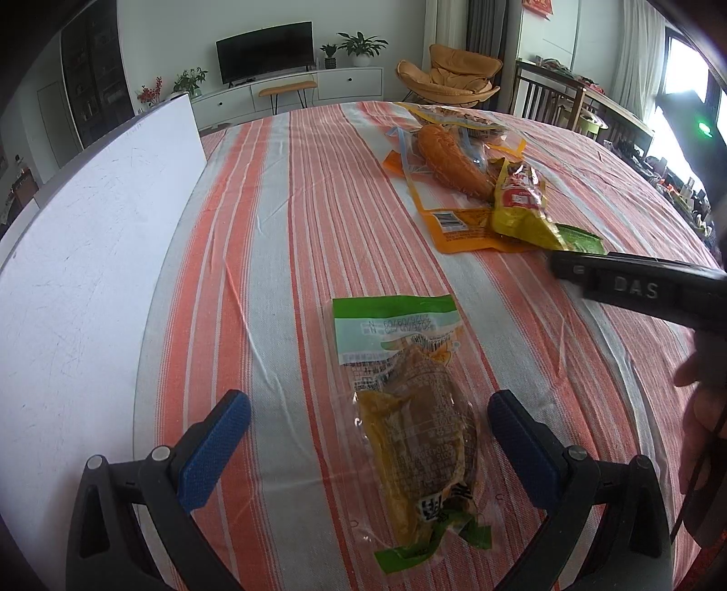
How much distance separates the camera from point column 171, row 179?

about 17.7 cm

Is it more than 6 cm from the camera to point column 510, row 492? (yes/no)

yes

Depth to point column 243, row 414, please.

about 10.2 cm

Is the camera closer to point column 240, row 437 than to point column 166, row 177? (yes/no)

yes

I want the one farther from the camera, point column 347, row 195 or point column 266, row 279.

point column 347, row 195

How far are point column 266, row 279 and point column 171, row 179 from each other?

about 14.8 cm

